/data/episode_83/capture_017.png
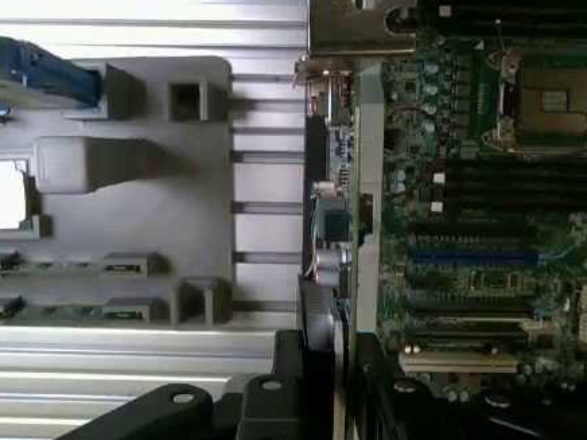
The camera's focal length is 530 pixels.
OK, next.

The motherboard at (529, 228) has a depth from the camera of 396 mm.
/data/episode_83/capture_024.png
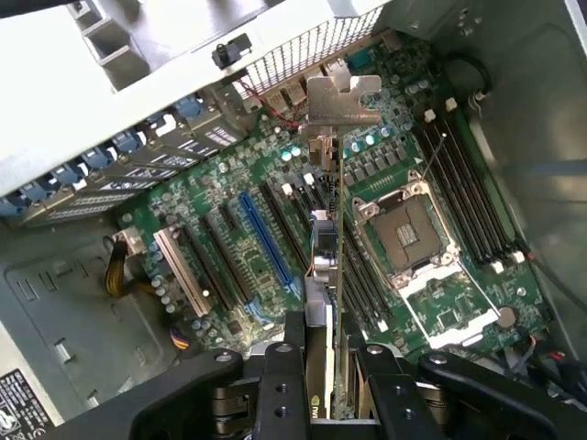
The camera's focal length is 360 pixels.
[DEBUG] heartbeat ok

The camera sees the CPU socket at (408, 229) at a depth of 328 mm.
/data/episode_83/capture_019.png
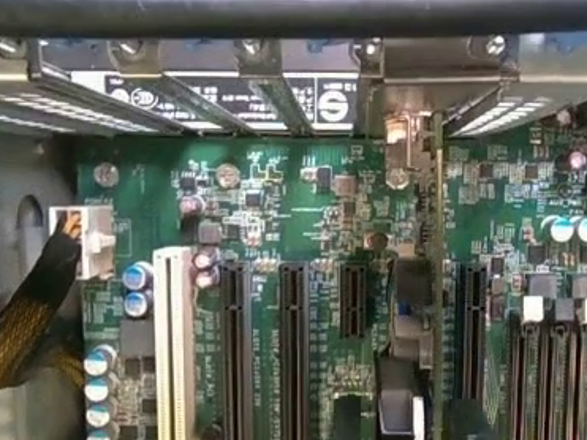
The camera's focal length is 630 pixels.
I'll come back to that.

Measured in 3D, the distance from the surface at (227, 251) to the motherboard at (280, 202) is 25 mm.
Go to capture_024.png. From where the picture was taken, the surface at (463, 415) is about 95 mm away.
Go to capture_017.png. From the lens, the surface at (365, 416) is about 121 mm away.
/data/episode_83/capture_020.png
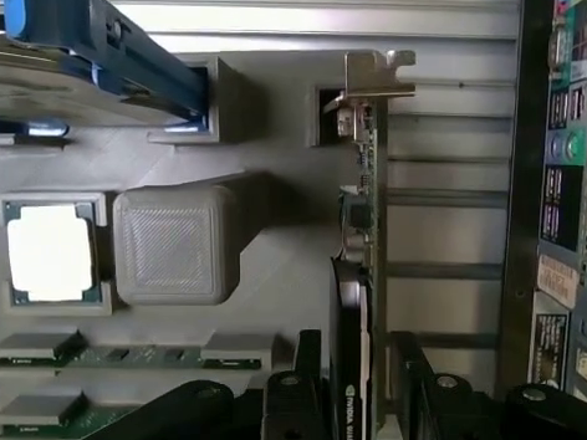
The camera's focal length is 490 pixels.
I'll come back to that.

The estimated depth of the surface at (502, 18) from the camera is 242 mm.
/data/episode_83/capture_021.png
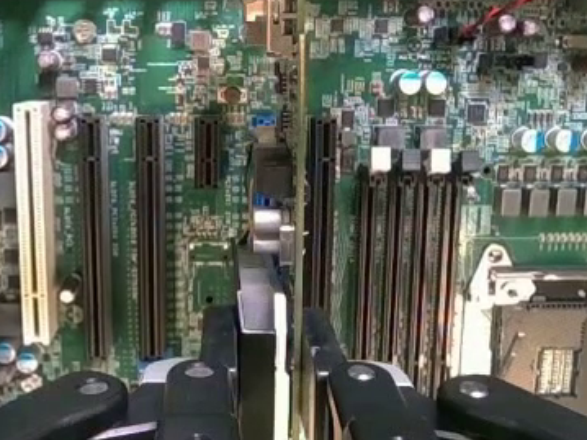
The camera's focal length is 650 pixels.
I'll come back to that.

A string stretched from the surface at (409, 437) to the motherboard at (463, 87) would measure 171 mm.
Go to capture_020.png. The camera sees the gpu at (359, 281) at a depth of 184 mm.
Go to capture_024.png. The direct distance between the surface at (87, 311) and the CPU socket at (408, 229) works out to 268 mm.
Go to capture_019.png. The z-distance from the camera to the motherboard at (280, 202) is 219 mm.
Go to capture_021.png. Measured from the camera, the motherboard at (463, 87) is 238 mm away.
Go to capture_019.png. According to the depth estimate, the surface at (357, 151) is 217 mm from the camera.
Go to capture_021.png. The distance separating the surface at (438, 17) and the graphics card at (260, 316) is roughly 142 mm.
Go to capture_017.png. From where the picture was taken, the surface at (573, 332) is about 408 mm away.
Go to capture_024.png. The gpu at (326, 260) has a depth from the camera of 147 mm.
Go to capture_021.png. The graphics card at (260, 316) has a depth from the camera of 139 mm.
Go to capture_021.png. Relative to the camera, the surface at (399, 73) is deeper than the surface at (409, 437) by 139 mm.
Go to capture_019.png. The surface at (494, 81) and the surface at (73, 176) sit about 168 mm from each other.
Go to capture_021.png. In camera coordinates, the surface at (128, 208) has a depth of 231 mm.
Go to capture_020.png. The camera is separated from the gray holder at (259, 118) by 253 mm.
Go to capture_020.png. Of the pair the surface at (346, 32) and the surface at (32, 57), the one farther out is the surface at (346, 32).
